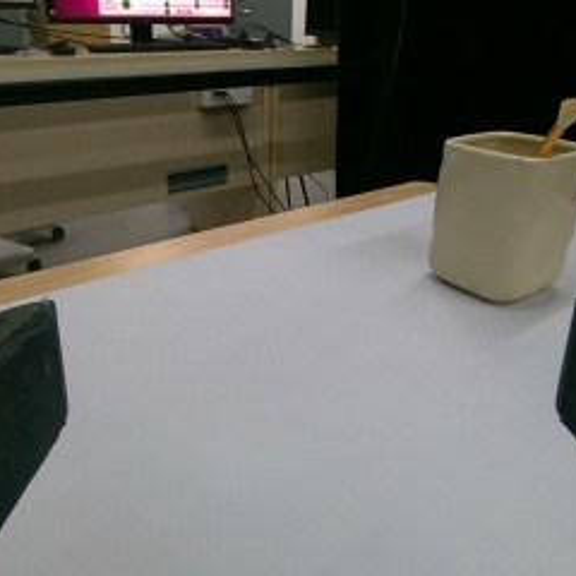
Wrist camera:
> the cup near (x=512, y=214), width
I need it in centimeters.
Somewhere near 9.9 cm.
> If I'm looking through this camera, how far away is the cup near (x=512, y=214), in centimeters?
That's 34.2 cm.
